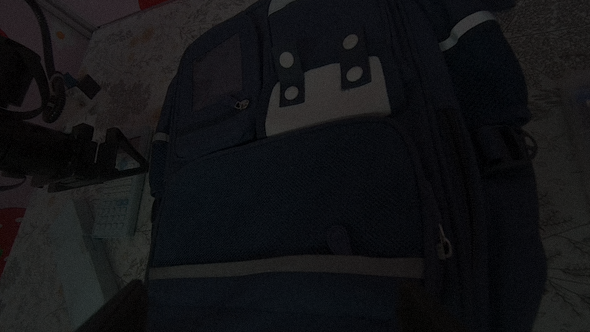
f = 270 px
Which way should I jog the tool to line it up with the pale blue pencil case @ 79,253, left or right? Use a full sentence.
With respect to the fingers, the pale blue pencil case @ 79,253 is located on the left.

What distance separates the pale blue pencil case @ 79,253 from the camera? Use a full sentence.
The distance between the lens and the pale blue pencil case @ 79,253 is 39.4 centimetres.

